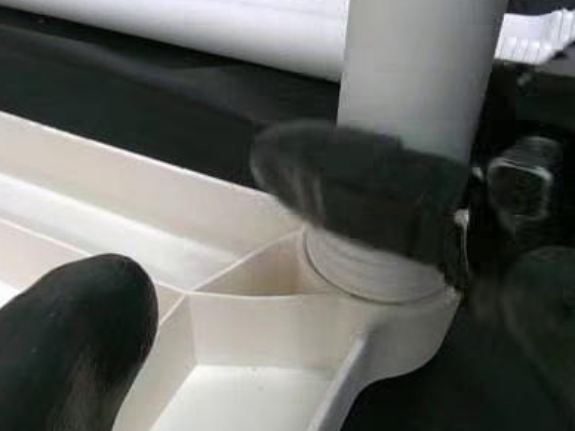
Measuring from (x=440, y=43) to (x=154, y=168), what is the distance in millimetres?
128

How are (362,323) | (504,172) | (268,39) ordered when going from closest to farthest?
(504,172) < (362,323) < (268,39)

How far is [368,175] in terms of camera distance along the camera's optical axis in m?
0.13

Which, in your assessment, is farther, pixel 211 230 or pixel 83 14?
pixel 83 14

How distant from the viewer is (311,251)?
18.3 centimetres

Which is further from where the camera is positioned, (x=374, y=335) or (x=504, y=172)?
(x=374, y=335)

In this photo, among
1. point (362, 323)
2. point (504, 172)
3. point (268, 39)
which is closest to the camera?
point (504, 172)

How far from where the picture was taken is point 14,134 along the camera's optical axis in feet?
0.83

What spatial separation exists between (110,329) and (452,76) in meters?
0.09

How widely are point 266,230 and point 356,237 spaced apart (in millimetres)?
74

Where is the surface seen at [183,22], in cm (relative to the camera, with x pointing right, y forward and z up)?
(-6.7, 38.8, 12.2)

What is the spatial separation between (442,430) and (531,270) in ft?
0.34

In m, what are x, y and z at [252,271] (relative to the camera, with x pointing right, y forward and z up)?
(-0.012, 0.201, -0.019)

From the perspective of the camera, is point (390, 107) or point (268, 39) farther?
point (268, 39)

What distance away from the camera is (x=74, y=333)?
2.78 inches

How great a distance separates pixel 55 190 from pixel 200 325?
4.55 inches

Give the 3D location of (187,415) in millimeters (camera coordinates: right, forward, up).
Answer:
(-30, 176, -59)

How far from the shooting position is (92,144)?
23.5 cm

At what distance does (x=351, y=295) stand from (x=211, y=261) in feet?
0.23

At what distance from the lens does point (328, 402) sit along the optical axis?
0.516 ft

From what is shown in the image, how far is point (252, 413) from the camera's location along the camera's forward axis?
0.18 m

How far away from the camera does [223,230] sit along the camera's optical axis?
225 millimetres

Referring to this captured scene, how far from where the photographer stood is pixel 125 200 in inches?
9.56
